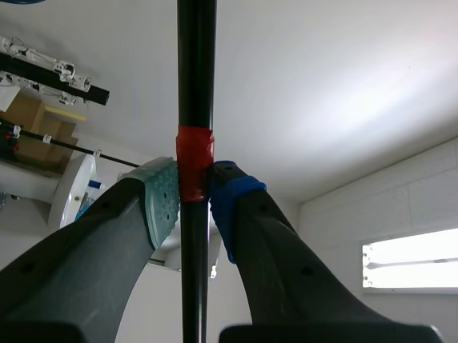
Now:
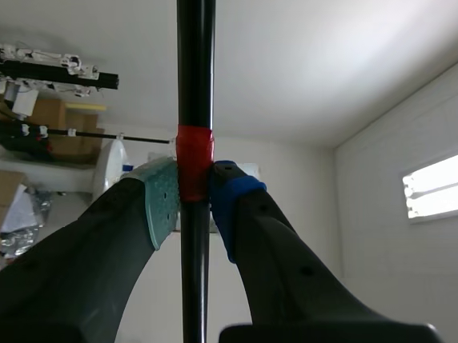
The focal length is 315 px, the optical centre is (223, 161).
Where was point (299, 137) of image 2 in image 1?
[271, 186]
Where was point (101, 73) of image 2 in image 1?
[92, 87]
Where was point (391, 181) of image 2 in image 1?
[351, 246]
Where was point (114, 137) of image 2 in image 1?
[90, 152]
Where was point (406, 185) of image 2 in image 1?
[364, 254]
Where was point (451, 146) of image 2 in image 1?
[412, 226]
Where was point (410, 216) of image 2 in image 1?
[364, 285]
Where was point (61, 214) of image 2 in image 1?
[9, 220]
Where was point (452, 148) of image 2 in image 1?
[412, 227]
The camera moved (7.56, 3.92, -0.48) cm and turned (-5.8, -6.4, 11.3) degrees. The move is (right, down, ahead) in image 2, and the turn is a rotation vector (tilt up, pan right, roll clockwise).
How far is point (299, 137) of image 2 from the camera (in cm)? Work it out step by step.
Match in image 1: (271, 186)
Lens distortion: small
Without the rotation = (271, 186) rotated by (5.8, 6.4, -11.3) degrees = (308, 141)
Parallax in x = 308 - 299 = 9 px, too small to triangulate
Depth by eye: about 268.4 cm
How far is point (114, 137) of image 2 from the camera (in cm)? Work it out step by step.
Match in image 1: (90, 152)
Lens distortion: small
Without the rotation = (90, 152) rotated by (5.8, 6.4, -11.3) degrees = (127, 143)
Parallax in x = 127 - 114 = 13 px
Pixels from centre = 127 - 223 = -96 px
Depth = (focal length * move right - pixels from centre * move ahead) / parallax = (315 * 7.56 - (-96) * (-0.48)) / 13 = (2381.4 - 46.08) / 13 = 2335.32 / 13 = 179.6 cm
